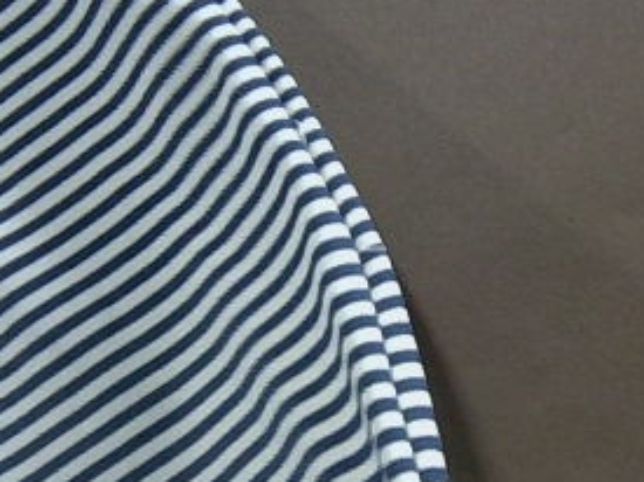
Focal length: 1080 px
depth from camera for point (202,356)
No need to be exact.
Around 23 cm
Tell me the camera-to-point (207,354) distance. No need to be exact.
Around 23 cm
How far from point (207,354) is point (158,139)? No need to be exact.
Around 5 cm
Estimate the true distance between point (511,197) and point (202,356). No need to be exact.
Around 8 cm
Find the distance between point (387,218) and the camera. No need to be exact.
Around 25 cm
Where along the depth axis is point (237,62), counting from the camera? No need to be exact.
Around 23 cm
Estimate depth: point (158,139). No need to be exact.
Around 25 cm
